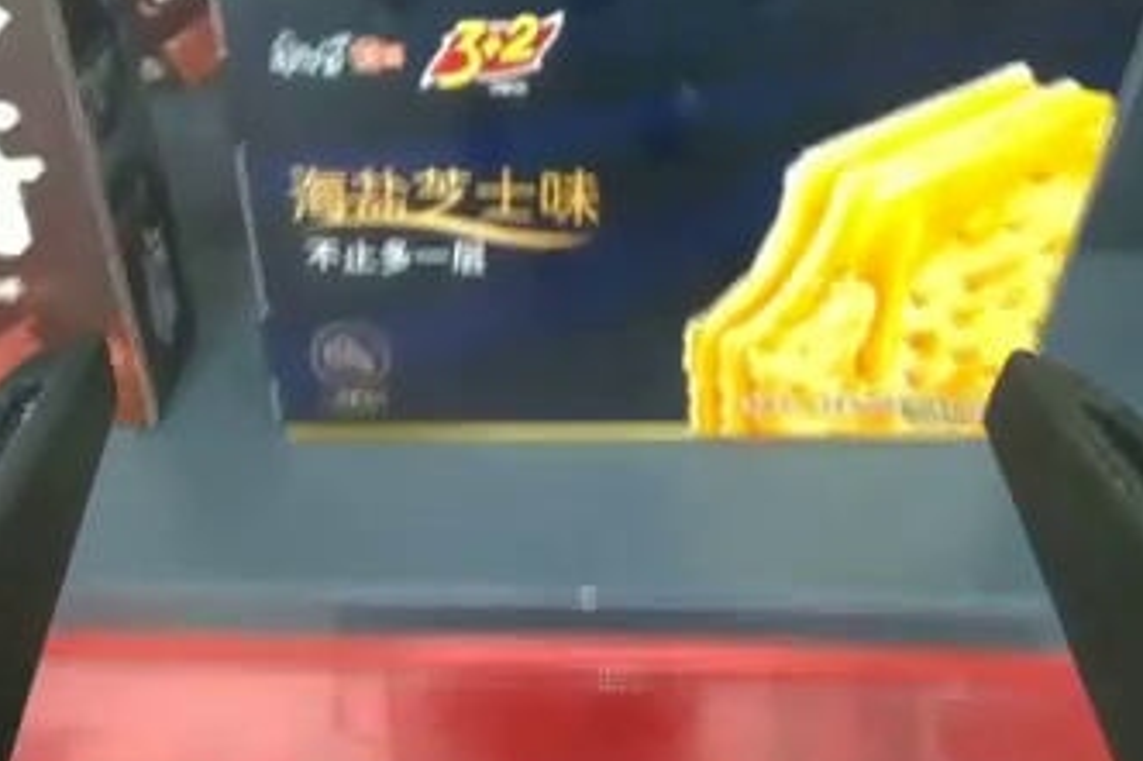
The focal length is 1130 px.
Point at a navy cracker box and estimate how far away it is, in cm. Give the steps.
Position in the image: (679, 142)
Opposite edges: (239, 168), (1103, 168)
Apparent size = 1103 − 239 = 864 px
Real size ≈ 16.3 cm
Distance = focal length × real size ÷ apparent size = 1130 × 16.3 ÷ 864 = 21.3 cm
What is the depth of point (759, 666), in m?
0.209
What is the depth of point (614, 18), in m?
0.196
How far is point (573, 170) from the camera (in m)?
0.214
